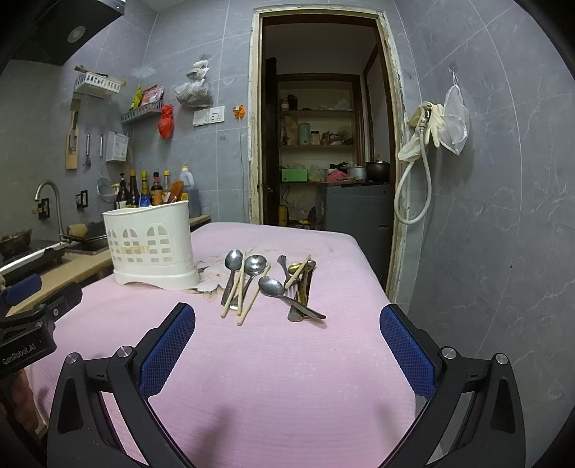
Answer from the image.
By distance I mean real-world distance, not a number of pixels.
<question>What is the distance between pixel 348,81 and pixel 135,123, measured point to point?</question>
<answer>202.5 centimeters</answer>
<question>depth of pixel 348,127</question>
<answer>206.9 centimeters</answer>
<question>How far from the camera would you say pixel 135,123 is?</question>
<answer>94.3 centimeters</answer>
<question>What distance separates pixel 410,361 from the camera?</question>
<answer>6.9 centimeters</answer>
